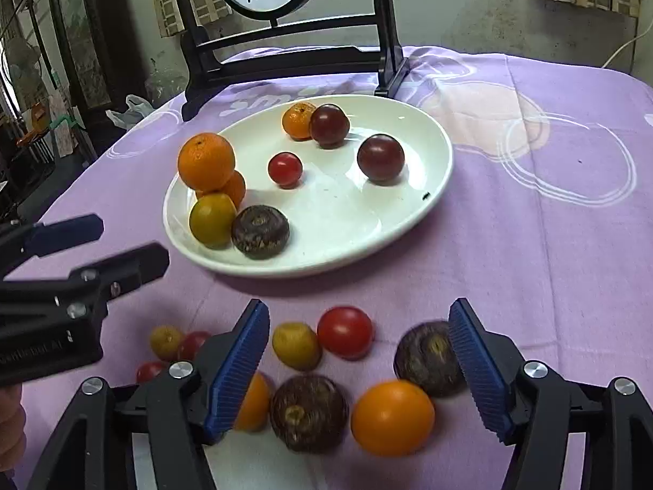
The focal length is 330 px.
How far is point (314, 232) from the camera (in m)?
0.247
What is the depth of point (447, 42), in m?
0.910
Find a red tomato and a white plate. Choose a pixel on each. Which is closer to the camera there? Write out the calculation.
Red tomato: at (345, 329), depth: about 16.7 cm
White plate: at (342, 216), depth: about 25.5 cm
Depths: 16.7 < 25.5
Closer to the camera: red tomato
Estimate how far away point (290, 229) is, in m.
0.252
